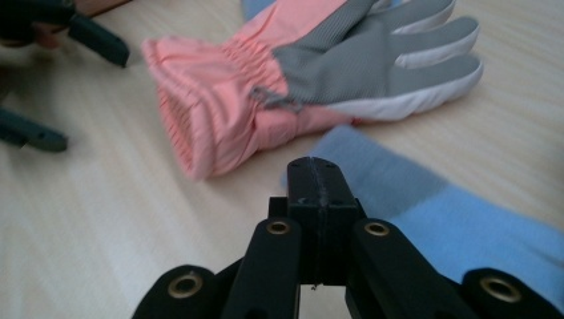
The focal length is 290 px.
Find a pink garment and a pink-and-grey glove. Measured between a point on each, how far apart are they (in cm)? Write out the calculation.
Pink garment: at (220, 122), depth: about 13.0 cm
Pink-and-grey glove: at (318, 61), depth: about 16.0 cm
Gap in the image plane: about 6.1 cm
Depth gap = 16.0 - 13.0 = 3.0 cm
Total distance = sqrt(gap in the image plane^2 + depth gap^2) = sqrt(6.1^2 + 3.0^2) = 6.8 cm
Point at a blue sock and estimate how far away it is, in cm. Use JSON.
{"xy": [468, 235], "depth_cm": 14.2}
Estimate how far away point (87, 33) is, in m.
0.206
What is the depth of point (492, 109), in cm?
17.7
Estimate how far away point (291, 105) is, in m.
0.150
